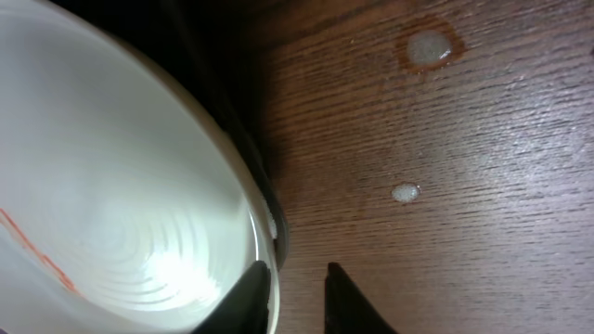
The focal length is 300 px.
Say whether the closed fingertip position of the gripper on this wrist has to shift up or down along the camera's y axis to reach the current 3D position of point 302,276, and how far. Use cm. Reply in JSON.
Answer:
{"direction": "down", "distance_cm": 2.1}

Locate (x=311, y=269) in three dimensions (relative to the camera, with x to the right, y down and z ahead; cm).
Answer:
(0.8, 5.1, 14.8)

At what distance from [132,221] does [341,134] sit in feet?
0.334

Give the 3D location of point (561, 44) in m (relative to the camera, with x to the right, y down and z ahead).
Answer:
(0.072, -0.033, 0.081)

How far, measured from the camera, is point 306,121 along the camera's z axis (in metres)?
0.107

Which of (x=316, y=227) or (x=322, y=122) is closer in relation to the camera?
(x=322, y=122)

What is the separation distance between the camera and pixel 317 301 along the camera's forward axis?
160 millimetres

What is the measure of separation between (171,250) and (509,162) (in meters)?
0.141

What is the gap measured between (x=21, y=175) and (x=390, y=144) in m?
0.165

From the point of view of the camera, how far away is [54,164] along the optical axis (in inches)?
5.17

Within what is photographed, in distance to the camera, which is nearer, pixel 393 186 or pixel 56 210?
pixel 393 186

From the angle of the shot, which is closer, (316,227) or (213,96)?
(213,96)

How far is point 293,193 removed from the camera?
0.411 feet

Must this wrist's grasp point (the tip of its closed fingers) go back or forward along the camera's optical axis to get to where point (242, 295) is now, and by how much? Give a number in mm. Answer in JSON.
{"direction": "back", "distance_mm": 25}

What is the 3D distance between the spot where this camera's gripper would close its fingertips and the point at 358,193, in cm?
4.2

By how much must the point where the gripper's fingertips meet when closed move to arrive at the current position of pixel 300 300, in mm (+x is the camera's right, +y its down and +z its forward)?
(3, 38, 68)

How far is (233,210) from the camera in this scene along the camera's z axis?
119mm

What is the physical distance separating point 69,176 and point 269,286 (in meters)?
0.108

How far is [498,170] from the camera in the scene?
0.337ft

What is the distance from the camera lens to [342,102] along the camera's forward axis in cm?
10.1

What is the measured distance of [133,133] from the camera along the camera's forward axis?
0.114 meters

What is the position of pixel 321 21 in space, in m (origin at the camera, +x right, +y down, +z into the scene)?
(0.008, -0.043, 0.089)

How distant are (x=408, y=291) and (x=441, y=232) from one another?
0.132 ft

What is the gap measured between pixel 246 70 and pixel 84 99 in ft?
0.205

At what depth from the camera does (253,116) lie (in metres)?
0.110
